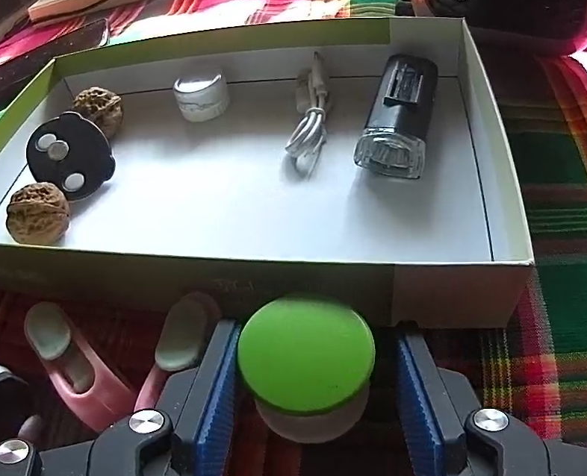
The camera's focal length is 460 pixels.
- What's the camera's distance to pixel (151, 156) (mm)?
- about 211mm
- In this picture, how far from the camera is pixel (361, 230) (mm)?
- about 165mm
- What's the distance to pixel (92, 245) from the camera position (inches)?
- about 7.1in
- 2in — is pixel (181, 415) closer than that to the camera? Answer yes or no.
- no
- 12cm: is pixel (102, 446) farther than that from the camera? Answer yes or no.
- no
